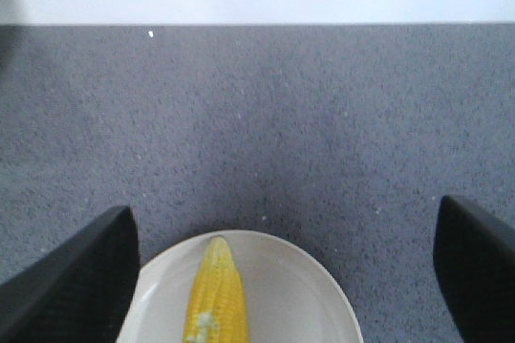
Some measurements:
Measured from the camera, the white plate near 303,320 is 364 mm away.
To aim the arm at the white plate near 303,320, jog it 19 mm to the right and 208 mm down.
